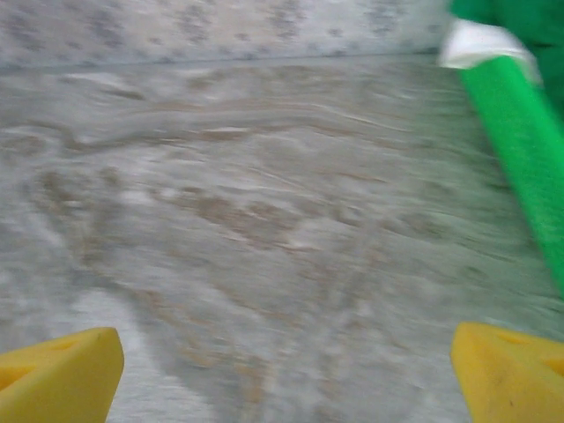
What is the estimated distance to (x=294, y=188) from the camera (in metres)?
0.314

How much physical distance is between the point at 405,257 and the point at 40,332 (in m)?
0.287

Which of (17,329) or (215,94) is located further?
(215,94)

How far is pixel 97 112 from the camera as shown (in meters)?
0.399

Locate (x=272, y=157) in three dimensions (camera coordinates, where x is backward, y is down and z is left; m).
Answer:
(-0.337, -0.053, 0.010)

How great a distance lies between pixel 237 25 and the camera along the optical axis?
41.9cm

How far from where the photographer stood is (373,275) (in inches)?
10.34

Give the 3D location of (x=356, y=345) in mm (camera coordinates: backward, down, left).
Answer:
(-236, 92, -50)

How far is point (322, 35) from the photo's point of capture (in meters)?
0.422

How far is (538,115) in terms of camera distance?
21.0 cm

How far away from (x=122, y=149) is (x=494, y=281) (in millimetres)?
363

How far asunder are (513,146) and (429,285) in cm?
12.4

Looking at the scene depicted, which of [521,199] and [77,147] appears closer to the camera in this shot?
[521,199]

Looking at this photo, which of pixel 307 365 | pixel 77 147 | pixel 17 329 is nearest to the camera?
pixel 307 365

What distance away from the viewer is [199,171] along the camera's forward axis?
33.5 cm

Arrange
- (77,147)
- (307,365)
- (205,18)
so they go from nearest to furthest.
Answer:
(307,365) < (77,147) < (205,18)

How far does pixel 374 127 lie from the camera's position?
0.346 metres

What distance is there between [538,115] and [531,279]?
119 mm

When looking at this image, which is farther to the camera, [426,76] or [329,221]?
[426,76]

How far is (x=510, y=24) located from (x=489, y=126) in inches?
3.47

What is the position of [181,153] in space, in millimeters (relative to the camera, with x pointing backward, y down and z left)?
(-350, -59, 104)

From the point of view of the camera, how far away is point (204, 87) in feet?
1.331

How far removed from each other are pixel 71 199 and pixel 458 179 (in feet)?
1.186
